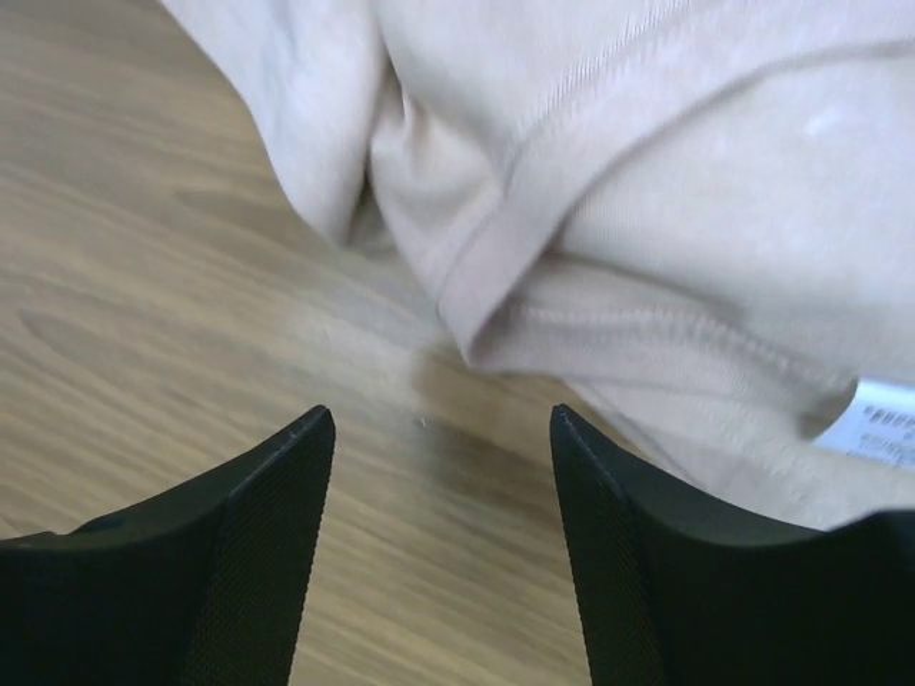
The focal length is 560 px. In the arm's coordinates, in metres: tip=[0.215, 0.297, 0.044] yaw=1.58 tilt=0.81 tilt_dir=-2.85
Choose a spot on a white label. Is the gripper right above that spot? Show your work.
White label: pixel (875, 429)
Where the gripper would land: (469, 398)
Gap right in the picture ≈ 0.105 m
Gap up in the picture ≈ 0.001 m
Picture right, in the arm's axes = (cos(yaw), sin(yaw)) = (cos(1.58), sin(1.58)) = (-0.009, 1.000)
Picture up, in the arm's axes = (-sin(yaw), cos(yaw)) = (-1.000, -0.009)
Move = gap right × picture right + gap up × picture up = 0.105 × (-0.009, 1.000) + 0.001 × (-1.000, -0.009) = (-0.002, 0.105) m
Goal = tip + move = (0.215, 0.297) + (-0.002, 0.105) = (0.213, 0.402) m
Distance to move = √((-0.002)² + 0.105²) = 0.105 m
Lined up (within 0.02 m)? 0.105 ≥ 0.02, so no
